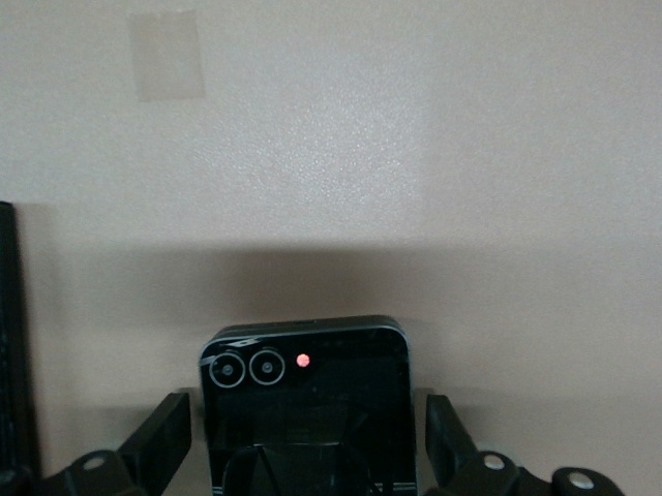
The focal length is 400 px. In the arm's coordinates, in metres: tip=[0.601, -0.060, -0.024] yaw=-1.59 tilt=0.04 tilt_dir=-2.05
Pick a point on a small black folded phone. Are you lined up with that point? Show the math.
Small black folded phone: pixel (306, 398)
Where the gripper would land: (309, 403)
Offset right in the image ≈ 0.001 m
Offset up in the image ≈ 0.018 m
Image right, in the arm's axes = (cos(yaw), sin(yaw)) = (cos(-1.59), sin(-1.59)) = (-0.019, -1.000)
Image up, in the arm's axes = (-sin(yaw), cos(yaw)) = (1.000, -0.019)
Move = offset right × image right + offset up × image up = 0.001 × (-0.019, -1.000) + 0.018 × (1.000, -0.019) = (0.018, -0.001) m
New position = tip + move = (0.601, -0.060) + (0.018, -0.001) = (0.619, -0.061) m
Length of the move = √(0.018² + (-0.001)²) = 0.018 m
Lined up (within 0.02 m)? 0.018 < 0.02, so yes
